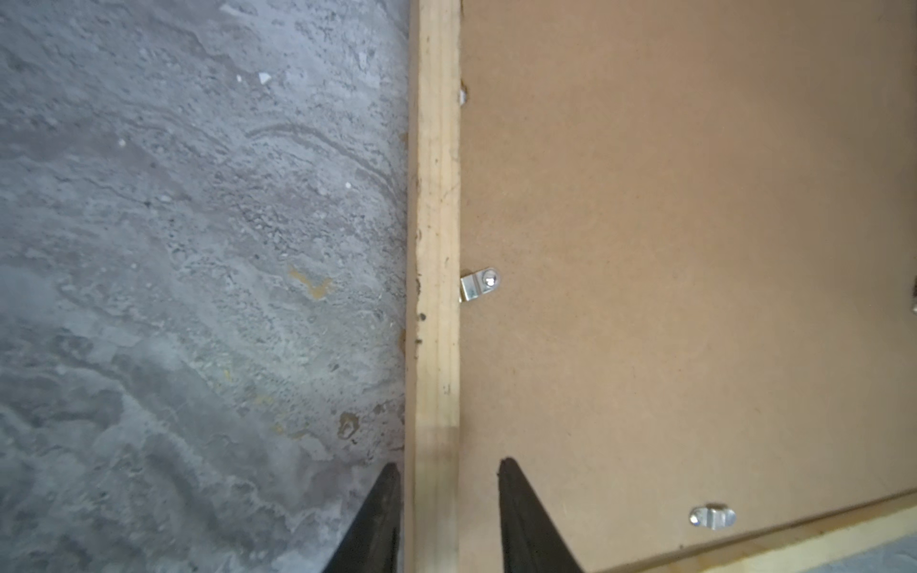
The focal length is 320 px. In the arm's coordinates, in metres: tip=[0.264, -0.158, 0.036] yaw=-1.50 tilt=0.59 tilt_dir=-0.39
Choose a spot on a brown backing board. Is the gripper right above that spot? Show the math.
Brown backing board: at (695, 249)
Going straight down, the gripper lands at: (447, 479)
Gap right in the image: about 0.122 m
Gap up in the image: about 0.072 m
Image right, in the arm's axes = (cos(yaw), sin(yaw)) = (cos(-1.50), sin(-1.50)) = (0.071, -0.997)
Image up, in the arm's axes = (-sin(yaw), cos(yaw)) = (0.997, 0.071)
Move = gap right * image right + gap up * image up = 0.122 * (0.071, -0.997) + 0.072 * (0.997, 0.071) = (0.080, -0.117) m
New position = tip + move = (0.264, -0.158) + (0.080, -0.117) = (0.344, -0.275) m
Distance to move = sqrt(0.080^2 + (-0.117)^2) = 0.142 m
Lined up (within 0.02 m)? 0.142 >= 0.02, so no
